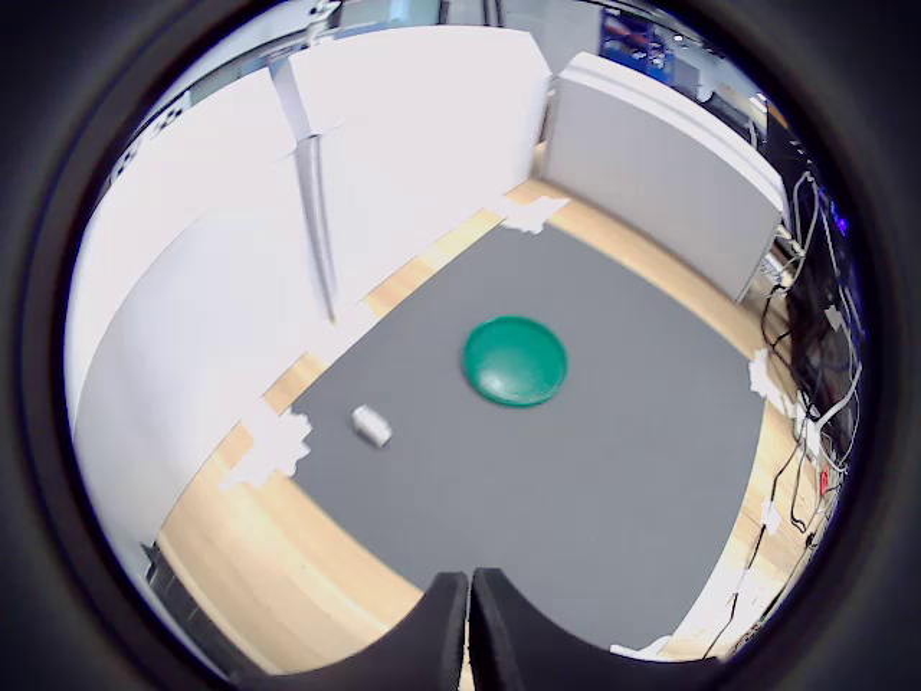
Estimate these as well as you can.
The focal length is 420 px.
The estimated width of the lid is 3.4 in.
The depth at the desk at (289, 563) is 8.9 in.
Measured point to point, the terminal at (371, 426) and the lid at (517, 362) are 5.1 in apart.
